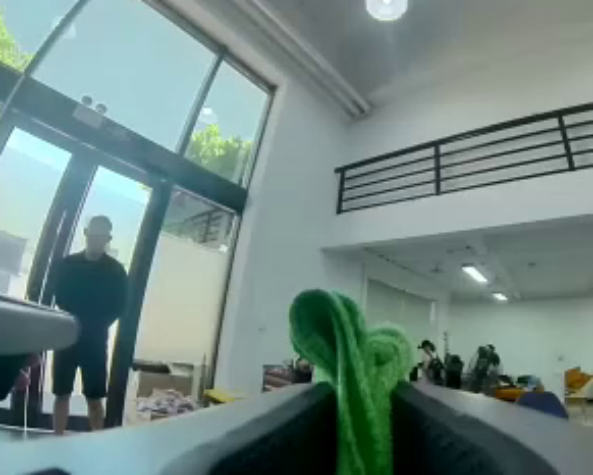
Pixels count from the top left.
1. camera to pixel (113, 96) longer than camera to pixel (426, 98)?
no
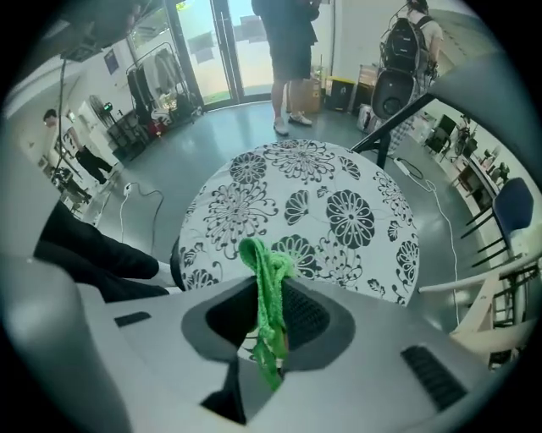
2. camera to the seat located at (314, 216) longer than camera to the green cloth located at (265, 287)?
yes
